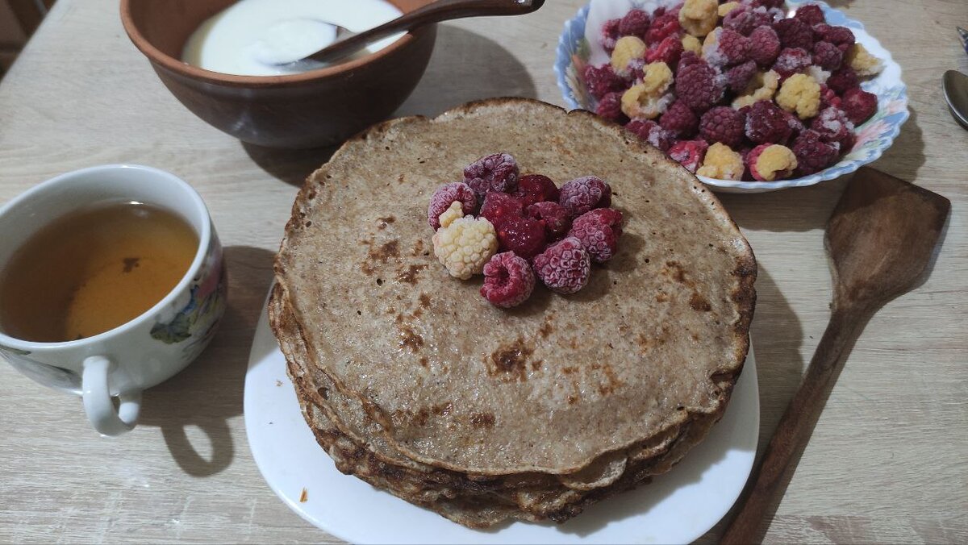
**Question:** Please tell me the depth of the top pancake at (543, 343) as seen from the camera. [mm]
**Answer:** 313

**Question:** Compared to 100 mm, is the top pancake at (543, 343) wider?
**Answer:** Yes.

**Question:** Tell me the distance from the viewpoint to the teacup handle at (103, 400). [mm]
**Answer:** 304

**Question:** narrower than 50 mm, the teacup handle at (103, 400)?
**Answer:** Yes.

